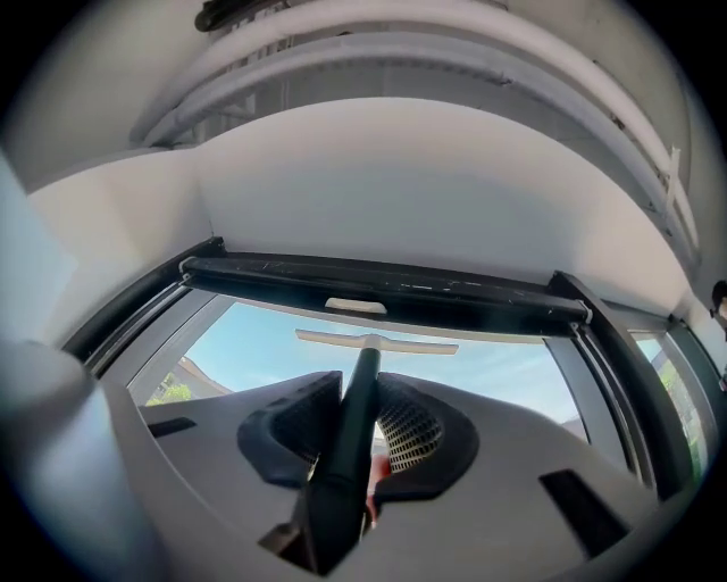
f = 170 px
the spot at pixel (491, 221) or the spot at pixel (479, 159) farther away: The spot at pixel (491, 221)
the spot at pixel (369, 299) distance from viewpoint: 22 centimetres
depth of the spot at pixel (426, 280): 23 centimetres
